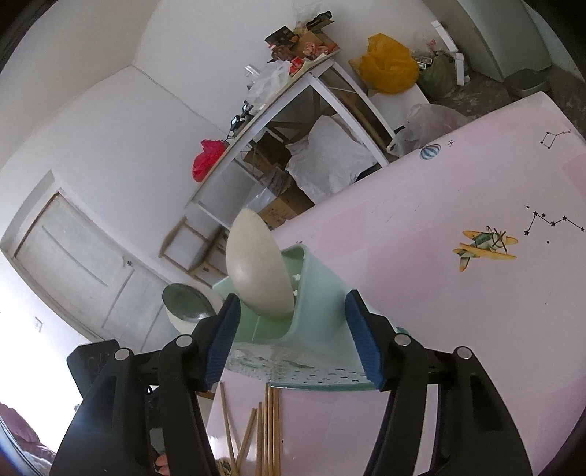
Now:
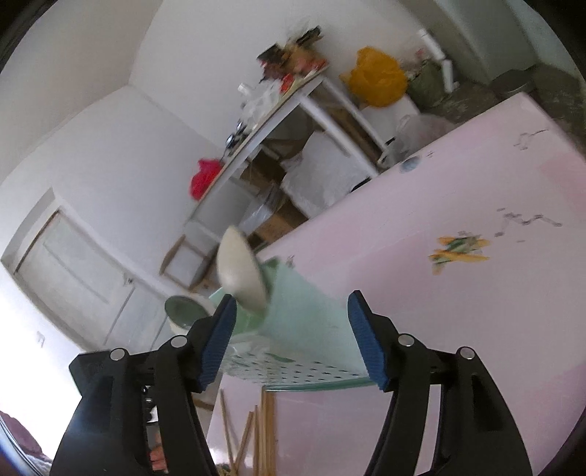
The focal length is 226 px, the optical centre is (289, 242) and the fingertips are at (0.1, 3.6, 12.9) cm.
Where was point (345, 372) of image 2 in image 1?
[356, 374]
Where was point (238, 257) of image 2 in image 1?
[249, 251]
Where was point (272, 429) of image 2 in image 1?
[278, 429]
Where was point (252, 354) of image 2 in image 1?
[261, 357]
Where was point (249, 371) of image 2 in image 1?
[256, 371]
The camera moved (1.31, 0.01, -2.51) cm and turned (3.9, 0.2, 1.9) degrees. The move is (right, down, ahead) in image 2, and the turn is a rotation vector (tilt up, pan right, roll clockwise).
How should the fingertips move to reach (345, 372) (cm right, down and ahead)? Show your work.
Same point in image 1: (356, 374)
Lens distortion: too large to triangulate
Depth ≈ 15.2 cm
Right of the camera ≈ 4.4 cm
Down from the camera ≈ 10.2 cm
Offset = (right, down, depth) - fingertips = (4.4, 10.2, 15.2) - (0.1, 3.6, 12.9) = (4.3, 6.6, 2.3) cm
If I closed now, would that point be between the fingertips? no
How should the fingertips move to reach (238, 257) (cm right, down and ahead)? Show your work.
Same point in image 1: (249, 251)
Lens distortion: too large to triangulate
Depth ≈ 13.2 cm
Right of the camera = (x - centre x) * depth / focal length = (238 - 289) * 13.2 / 226 = -3.0 cm
Down from the camera = (y - centre y) * depth / focal length = (257 - 242) * 13.2 / 226 = 0.9 cm
Offset = (right, down, depth) - fingertips = (-3.0, 0.9, 13.2) - (0.1, 3.6, 12.9) = (-3.1, -2.7, 0.3) cm
If I closed now, would that point be between the fingertips? no
